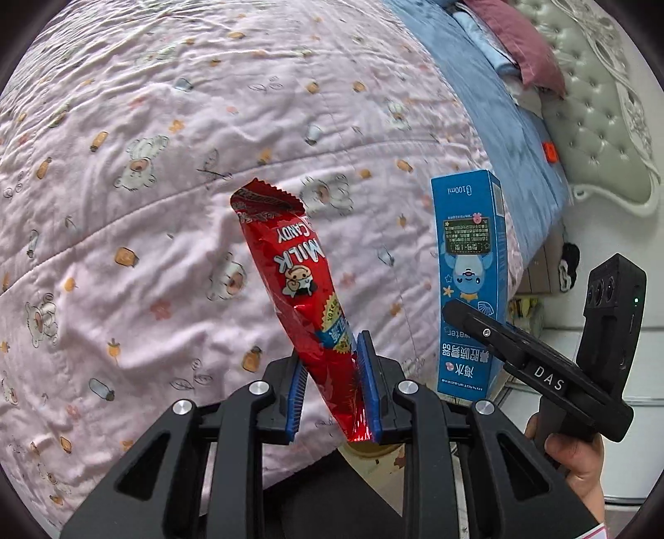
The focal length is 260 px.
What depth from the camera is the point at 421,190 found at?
30.2cm

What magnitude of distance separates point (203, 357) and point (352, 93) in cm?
34.2

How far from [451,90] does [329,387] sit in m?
0.571

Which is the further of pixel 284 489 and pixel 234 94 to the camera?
pixel 284 489

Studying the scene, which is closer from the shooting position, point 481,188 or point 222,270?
point 481,188

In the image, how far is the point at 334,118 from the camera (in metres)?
0.254

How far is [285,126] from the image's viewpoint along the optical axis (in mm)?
228

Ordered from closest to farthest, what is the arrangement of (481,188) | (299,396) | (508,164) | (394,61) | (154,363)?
(299,396) → (481,188) → (154,363) → (394,61) → (508,164)

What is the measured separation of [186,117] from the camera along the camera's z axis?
180 millimetres

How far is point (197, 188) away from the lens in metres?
0.189

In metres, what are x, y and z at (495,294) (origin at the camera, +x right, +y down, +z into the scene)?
(0.111, 0.012, 0.149)

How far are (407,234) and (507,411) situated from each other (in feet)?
4.683

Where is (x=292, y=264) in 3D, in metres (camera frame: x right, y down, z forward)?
(-0.013, -0.004, 0.082)

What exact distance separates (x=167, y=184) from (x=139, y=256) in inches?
2.58

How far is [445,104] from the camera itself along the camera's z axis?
0.356 metres

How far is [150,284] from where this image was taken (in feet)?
0.551

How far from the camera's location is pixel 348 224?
0.254 meters

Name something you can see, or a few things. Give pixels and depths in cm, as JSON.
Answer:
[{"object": "pink quilt", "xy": [174, 173], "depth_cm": 17.8}]
